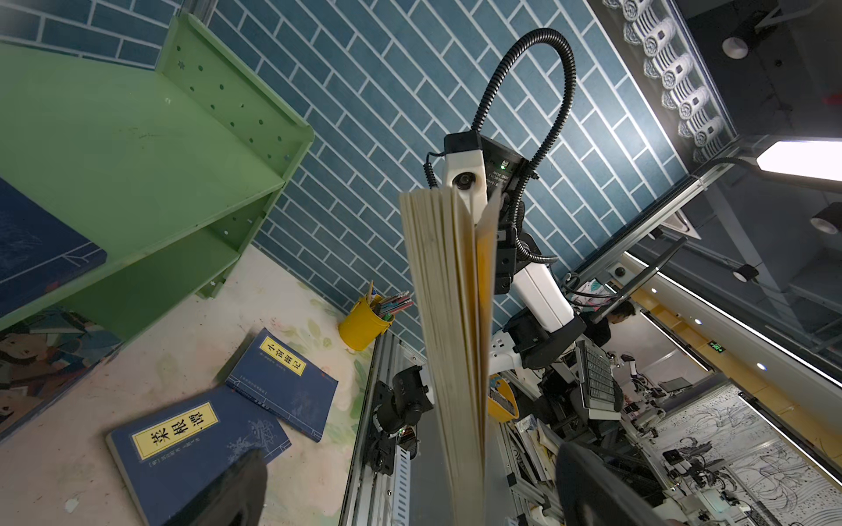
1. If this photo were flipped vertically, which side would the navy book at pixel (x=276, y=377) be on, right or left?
left
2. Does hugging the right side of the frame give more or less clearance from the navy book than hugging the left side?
more
